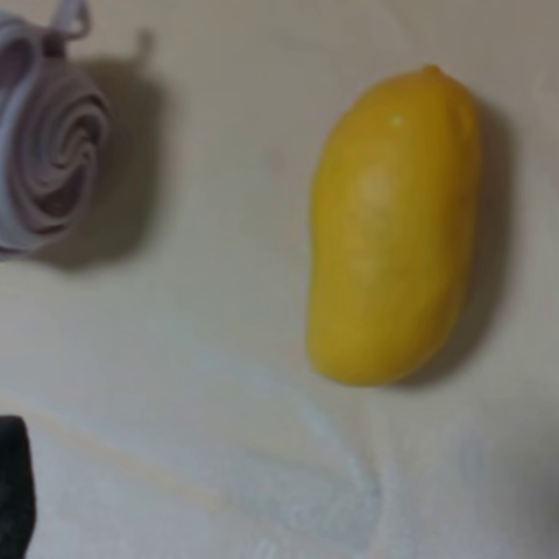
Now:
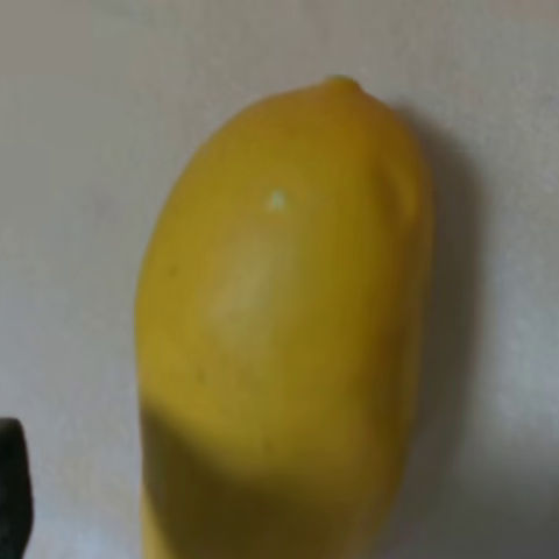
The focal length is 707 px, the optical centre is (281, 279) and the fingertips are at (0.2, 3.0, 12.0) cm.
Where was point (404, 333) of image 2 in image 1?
[463, 201]
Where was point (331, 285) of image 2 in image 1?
[423, 166]
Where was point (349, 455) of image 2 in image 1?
[431, 266]
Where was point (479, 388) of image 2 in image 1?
[510, 265]
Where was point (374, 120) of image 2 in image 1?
[447, 85]
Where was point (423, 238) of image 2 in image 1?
[474, 149]
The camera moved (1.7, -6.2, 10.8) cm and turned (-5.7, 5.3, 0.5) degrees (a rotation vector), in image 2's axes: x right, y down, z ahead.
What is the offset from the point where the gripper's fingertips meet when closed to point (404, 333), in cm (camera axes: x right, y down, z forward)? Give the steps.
Match in image 1: (463, 201)
Lens distortion: small
Corrected for the turn = (463, 201) rotated by (5.7, -5.3, -0.5) degrees = (396, 130)
Disparity in y = 130 - 333 = -203 px
Pixels from centre = 130 - 279 = -149 px
Depth = (focal length * move down - pixels from centre * move ahead) / disparity = (707 * (-6.2) - (-149) * 10.8) / (-203) = (-4383.4 - (-1609.2)) / (-203) = -2774.2 / (-203) = 13.7 cm
Right of the camera = (x - centre x) * depth / focal length = (404 - 281) * 13.7 / 707 = 2.4 cm
Down from the camera = (y - centre y) * depth / focal length = (333 - 279) * 13.7 / 707 = 1.0 cm
Offset = (right, down, depth) - fingertips = (2.4, 1.0, 13.7) - (0.2, 3.0, 12.0) = (2.2, -2.0, 1.7) cm
Is that point where the fingertips would close? no
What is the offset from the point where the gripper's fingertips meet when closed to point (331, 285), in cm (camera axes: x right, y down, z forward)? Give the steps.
Match in image 1: (423, 166)
Lens distortion: small
Corrected for the turn = (423, 166) rotated by (5.7, -5.3, -0.5) degrees = (357, 94)
Disparity in y = 94 - 285 = -191 px
Pixels from centre = 94 - 279 = -185 px
Depth = (focal length * move down - pixels from centre * move ahead) / disparity = (707 * (-6.2) - (-185) * 10.8) / (-191) = (-4383.4 - (-1998)) / (-191) = -2385.4 / (-191) = 12.5 cm
Right of the camera = (x - centre x) * depth / focal length = (331 - 281) * 12.5 / 707 = 0.9 cm
Down from the camera = (y - centre y) * depth / focal length = (285 - 279) * 12.5 / 707 = 0.1 cm
Offset = (right, down, depth) - fingertips = (0.9, 0.1, 12.5) - (0.2, 3.0, 12.0) = (0.7, -2.9, 0.5) cm
Is that point where the fingertips would close? no
